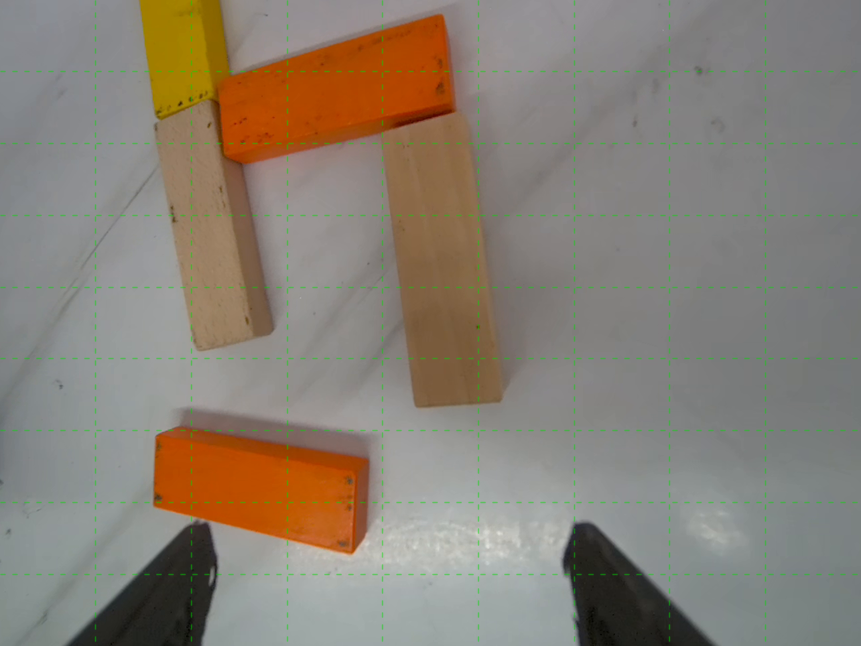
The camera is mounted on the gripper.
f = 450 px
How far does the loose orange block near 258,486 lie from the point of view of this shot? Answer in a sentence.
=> Relative to the camera, the loose orange block near 258,486 sits at a depth of 6.6 in.
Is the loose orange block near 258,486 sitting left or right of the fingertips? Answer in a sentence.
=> The loose orange block near 258,486 lies to the gripper's left.
